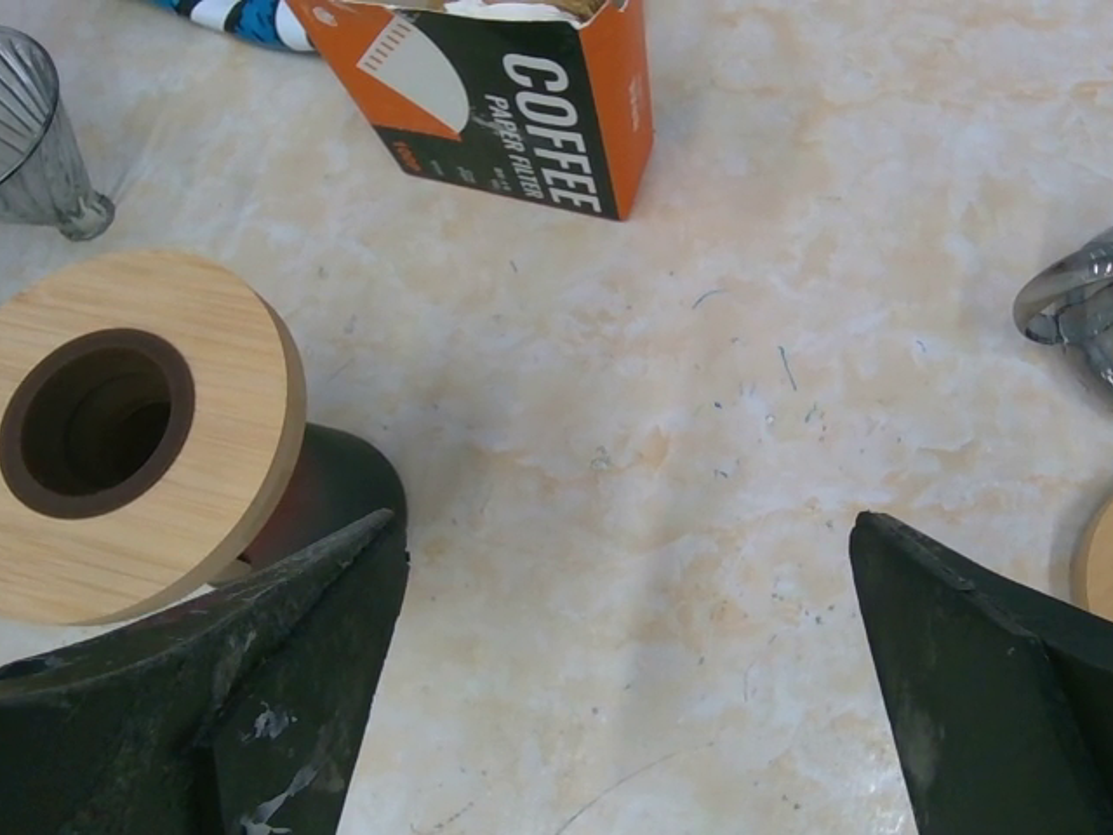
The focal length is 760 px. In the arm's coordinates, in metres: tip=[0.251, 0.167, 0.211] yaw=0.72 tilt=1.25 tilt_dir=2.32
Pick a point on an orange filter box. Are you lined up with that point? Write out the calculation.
Orange filter box: pixel (506, 103)
Where the gripper would land if lowered straight down: (681, 637)
Gap right in the picture ≈ -0.069 m
Gap up in the picture ≈ 0.216 m
Picture right, in the arm's axes = (cos(yaw), sin(yaw)) = (cos(0.72), sin(0.72)) = (0.752, 0.659)
Picture up, in the arm's axes = (-sin(yaw), cos(yaw)) = (-0.659, 0.752)
Move = gap right × picture right + gap up × picture up = -0.069 × (0.752, 0.659) + 0.216 × (-0.659, 0.752) = (-0.194, 0.117) m
New position = tip + move = (0.251, 0.167) + (-0.194, 0.117) = (0.057, 0.284) m
Length of the move = √((-0.194)² + 0.117²) = 0.227 m
Lined up (within 0.02 m)? 0.227 ≥ 0.02, so no
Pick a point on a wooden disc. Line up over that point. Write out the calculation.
Wooden disc: pixel (112, 427)
Where the gripper would land if lowered straight down: (681, 637)
Gap right in the picture ≈ -0.183 m
Gap up in the picture ≈ 0.055 m
Picture right, in the arm's axes = (cos(yaw), sin(yaw)) = (cos(0.72), sin(0.72)) = (0.752, 0.659)
Picture up, in the arm's axes = (-sin(yaw), cos(yaw)) = (-0.659, 0.752)
Move = gap right × picture right + gap up × picture up = -0.183 × (0.752, 0.659) + 0.055 × (-0.659, 0.752) = (-0.174, -0.079) m
New position = tip + move = (0.251, 0.167) + (-0.174, -0.079) = (0.077, 0.088) m
Length of the move = √((-0.174)² + (-0.079)²) = 0.191 m
Already lined up (within 0.02 m)? 0.191 ≥ 0.02, so no
